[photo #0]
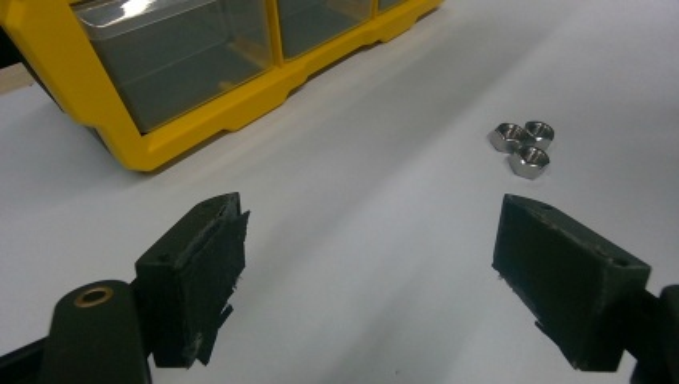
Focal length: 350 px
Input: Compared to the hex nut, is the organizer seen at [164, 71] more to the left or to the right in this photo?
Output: left
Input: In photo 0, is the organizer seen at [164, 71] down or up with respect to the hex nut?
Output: up
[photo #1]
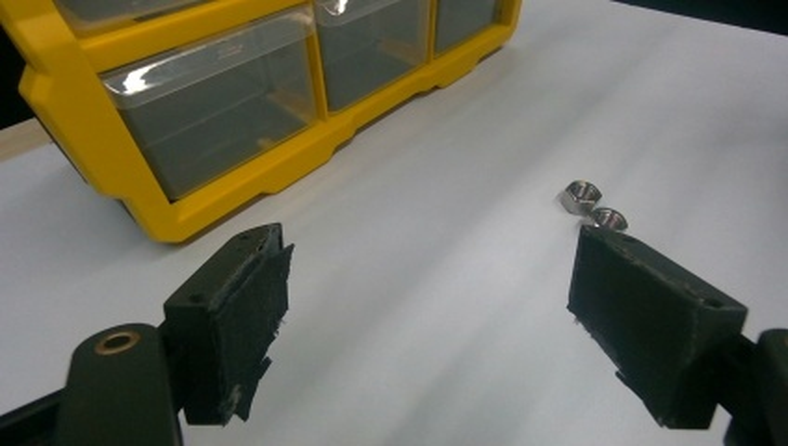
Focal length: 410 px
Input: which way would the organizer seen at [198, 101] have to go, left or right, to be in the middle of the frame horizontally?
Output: right
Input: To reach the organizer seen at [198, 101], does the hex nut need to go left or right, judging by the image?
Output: left
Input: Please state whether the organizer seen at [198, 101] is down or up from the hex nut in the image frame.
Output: up
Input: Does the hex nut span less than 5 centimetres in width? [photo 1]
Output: Yes
